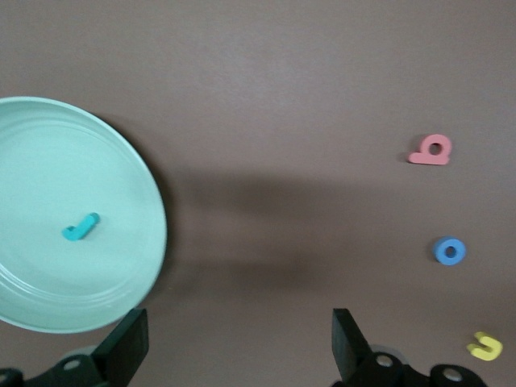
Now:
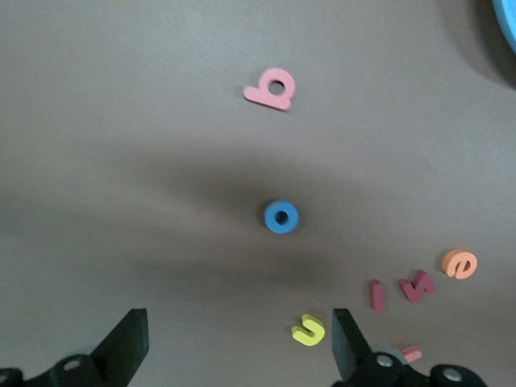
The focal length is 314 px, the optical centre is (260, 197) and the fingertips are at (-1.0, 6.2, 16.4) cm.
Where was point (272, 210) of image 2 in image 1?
[441, 246]
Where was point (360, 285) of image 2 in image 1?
out of view
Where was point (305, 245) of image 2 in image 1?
[475, 274]
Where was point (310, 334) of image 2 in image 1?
[487, 350]
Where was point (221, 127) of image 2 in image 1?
[389, 187]
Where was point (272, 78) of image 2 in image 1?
[431, 142]
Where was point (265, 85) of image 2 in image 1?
[426, 149]
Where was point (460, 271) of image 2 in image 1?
out of view
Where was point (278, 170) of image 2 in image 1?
[442, 213]
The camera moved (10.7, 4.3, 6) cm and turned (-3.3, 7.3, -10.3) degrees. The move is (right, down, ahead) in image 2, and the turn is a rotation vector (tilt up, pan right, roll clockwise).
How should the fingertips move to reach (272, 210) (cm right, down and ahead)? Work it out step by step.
Same point in image 1: (441, 246)
Lens distortion: small
With the camera's turn undone = (441, 246) rotated by (3.3, -7.3, 10.3) degrees = (381, 251)
Disparity in x = 381 − 272 = 109 px
Pixels from centre = 381 − 260 = 121 px
Depth = (focal length × move right − pixels from centre × move ahead) / disparity = (314 × 10.7 − 121 × 6) / 109 = (3359.8 − 726) / 109 = 2633.8 / 109 = 24.2 cm
Right of the camera = (x − centre x) × depth / focal length = (272 − 260) × 24.2 / 314 = 0.9 cm
Down from the camera = (y − centre y) × depth / focal length = (210 − 197) × 24.2 / 314 = 1.0 cm
From the fingertips = (right, down, depth) − fingertips = (0.9, 1.0, 24.2) − (-1.0, 6.2, 16.4) = (1.9, -5.2, 7.8) cm
Between the fingers? no
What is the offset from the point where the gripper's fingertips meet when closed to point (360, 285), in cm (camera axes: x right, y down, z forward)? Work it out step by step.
Same point in image 1: out of view, so can't triangulate
Depth ≈ 26.5 cm
Right of the camera ≈ 8.5 cm
Down from the camera ≈ 7.6 cm
From the fingertips = (right, down, depth) − fingertips = (8.5, 7.6, 26.5) − (-1.0, 6.2, 16.4) = (9.5, 1.4, 10.1) cm
Between the fingers? no
